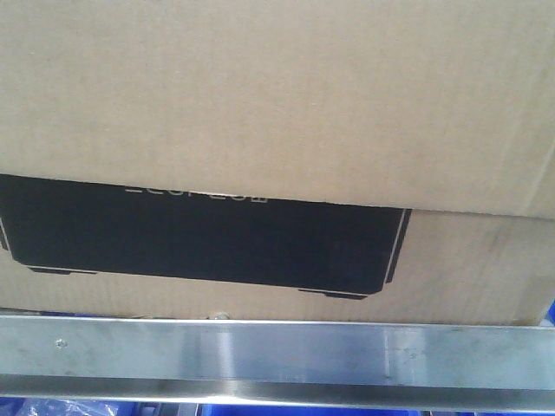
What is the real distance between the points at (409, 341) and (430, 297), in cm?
4.0
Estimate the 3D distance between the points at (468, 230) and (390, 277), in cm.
5.6
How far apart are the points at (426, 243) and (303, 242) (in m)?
0.075
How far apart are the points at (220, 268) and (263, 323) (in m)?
0.054
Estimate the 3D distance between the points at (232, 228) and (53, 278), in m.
0.133
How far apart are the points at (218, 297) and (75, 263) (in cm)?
9.7
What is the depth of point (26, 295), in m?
0.300
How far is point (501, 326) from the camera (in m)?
0.292
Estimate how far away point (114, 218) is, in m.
0.262
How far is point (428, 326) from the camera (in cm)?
29.5
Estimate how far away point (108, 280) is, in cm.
28.9
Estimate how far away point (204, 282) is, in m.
0.286
